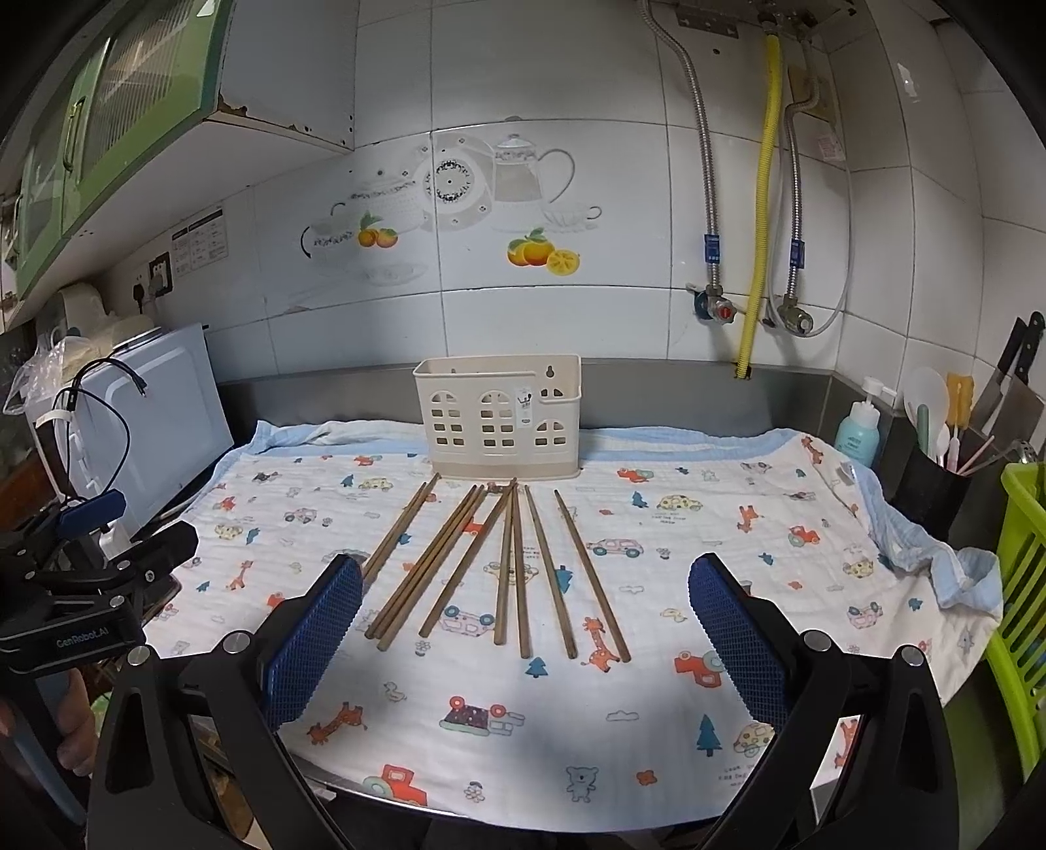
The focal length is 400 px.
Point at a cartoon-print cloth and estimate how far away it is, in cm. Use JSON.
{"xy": [661, 530], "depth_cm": 40.3}
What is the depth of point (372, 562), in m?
0.373
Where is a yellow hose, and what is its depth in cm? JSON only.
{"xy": [762, 197], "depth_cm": 38.4}
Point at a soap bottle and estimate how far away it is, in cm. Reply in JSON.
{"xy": [860, 432], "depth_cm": 40.0}
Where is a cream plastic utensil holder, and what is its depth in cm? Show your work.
Location: (499, 417)
Edges: (424, 420), (580, 417)
Span in pixels = sqrt((580 - 424)^2 + (420 - 417)^2) = 156 px
True span ≈ 18.9 cm
Depth = focal length * true span / span in pixels = 400 * 18.9 / 156 = 48.5 cm
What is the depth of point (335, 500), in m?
0.474
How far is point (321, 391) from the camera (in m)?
0.606
